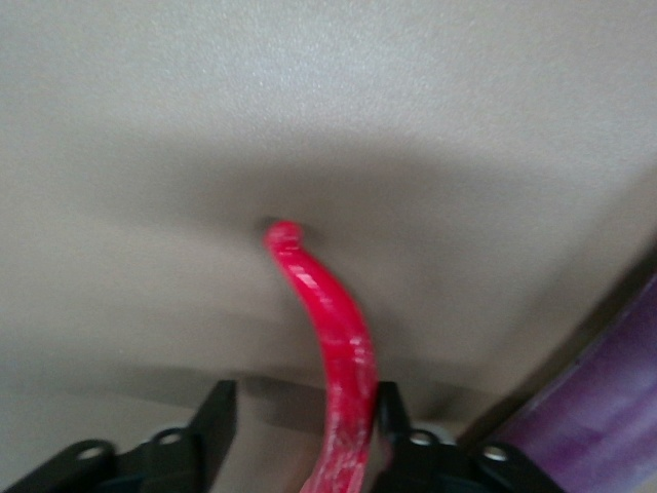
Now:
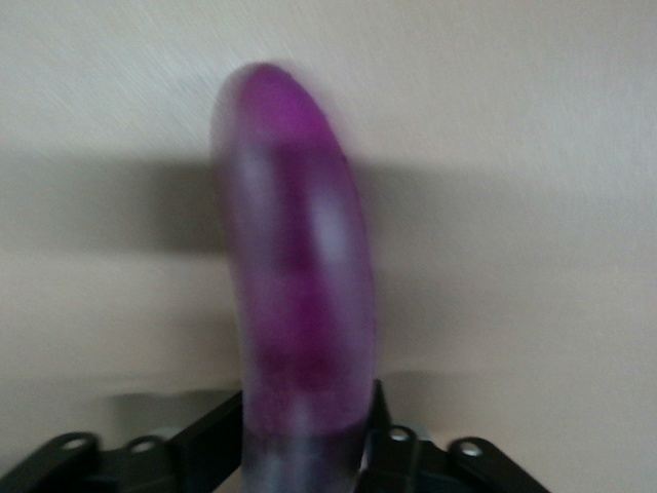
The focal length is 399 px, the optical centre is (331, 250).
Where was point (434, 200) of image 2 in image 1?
out of view
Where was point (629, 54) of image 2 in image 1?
out of view
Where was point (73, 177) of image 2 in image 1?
[416, 151]
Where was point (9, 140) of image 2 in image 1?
[378, 111]
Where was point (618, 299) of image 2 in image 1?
out of view
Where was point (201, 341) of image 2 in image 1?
[467, 316]
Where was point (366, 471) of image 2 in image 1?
on the gripper
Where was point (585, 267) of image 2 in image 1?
out of view
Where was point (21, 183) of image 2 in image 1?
[374, 149]
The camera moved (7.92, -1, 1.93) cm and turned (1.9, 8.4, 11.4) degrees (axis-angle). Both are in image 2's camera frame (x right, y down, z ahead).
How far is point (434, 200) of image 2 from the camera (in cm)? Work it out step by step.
Match in image 1: out of view, so can't triangulate
Depth by eye ≈ 14.2 cm
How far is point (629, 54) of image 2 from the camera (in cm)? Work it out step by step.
Match in image 1: out of view, so can't triangulate
Depth by eye ≈ 14.3 cm
